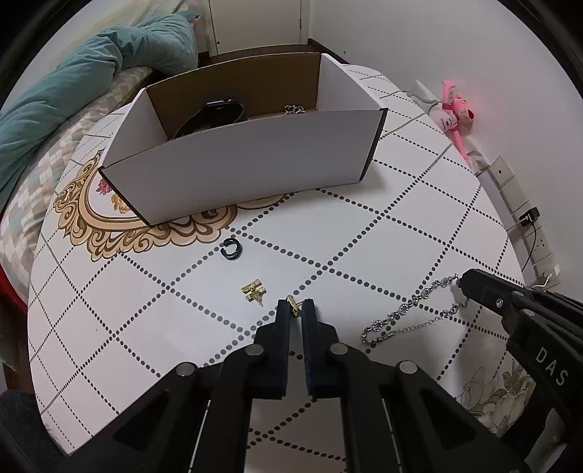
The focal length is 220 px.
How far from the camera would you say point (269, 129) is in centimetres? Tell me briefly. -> Depth: 10.6 cm.
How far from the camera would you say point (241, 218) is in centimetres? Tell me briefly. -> Depth: 15.5 cm.
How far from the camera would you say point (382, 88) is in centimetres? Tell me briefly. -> Depth: 25.4 cm.
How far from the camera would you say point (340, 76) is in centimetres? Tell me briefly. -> Depth: 13.7 cm.
